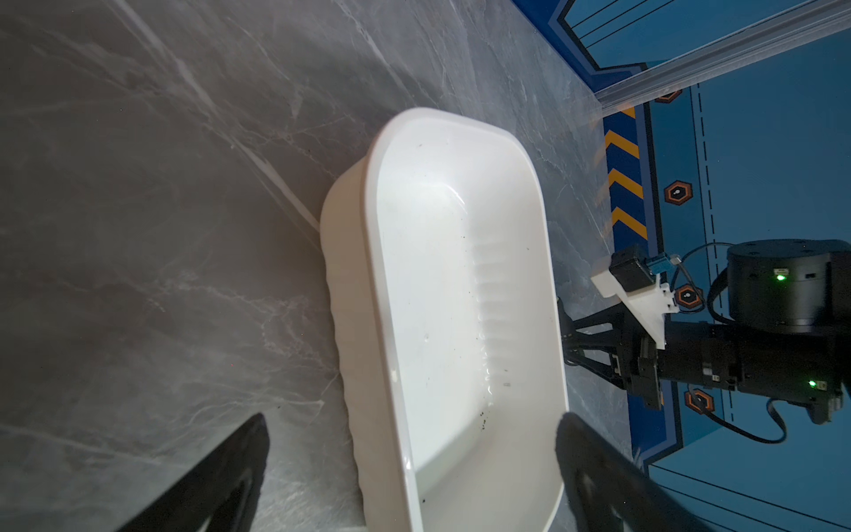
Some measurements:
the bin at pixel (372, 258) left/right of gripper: left
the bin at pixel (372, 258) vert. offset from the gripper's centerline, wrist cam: up: 35 mm
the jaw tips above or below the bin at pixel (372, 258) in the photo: below
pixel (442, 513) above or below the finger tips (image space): below
